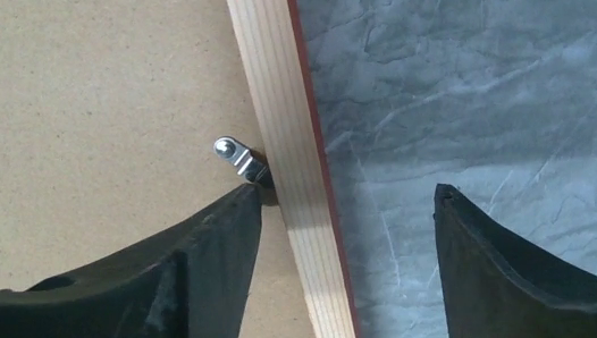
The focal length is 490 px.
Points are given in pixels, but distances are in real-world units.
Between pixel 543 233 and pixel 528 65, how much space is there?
0.067 m

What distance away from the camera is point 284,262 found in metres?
0.174

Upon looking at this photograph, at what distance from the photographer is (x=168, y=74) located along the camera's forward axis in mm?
137

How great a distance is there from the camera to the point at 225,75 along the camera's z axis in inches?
5.36

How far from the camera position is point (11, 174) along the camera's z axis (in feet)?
0.519

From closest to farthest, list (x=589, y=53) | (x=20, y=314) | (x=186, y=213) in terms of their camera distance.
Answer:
1. (x=20, y=314)
2. (x=589, y=53)
3. (x=186, y=213)

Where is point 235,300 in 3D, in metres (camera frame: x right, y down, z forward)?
(-0.015, 0.032, 0.127)

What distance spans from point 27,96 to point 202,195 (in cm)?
5.5

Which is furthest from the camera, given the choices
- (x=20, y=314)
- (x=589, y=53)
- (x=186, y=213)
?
(x=186, y=213)

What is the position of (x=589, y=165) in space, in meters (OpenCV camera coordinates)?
(0.097, -0.001, 0.154)

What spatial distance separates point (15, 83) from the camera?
0.465 ft

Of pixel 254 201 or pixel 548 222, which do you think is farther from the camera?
pixel 548 222

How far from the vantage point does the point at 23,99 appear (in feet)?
0.473

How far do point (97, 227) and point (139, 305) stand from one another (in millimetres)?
101

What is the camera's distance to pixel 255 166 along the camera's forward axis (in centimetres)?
15.1

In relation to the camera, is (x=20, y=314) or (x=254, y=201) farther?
(x=254, y=201)

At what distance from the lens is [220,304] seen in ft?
0.378

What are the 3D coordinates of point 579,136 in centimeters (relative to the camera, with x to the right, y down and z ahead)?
(9.1, -1.0, 14.8)

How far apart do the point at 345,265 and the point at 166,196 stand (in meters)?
0.063

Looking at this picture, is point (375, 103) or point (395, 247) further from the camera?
point (395, 247)

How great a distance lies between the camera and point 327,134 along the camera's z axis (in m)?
0.155

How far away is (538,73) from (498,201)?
4.8cm

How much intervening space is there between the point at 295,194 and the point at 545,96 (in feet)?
0.268
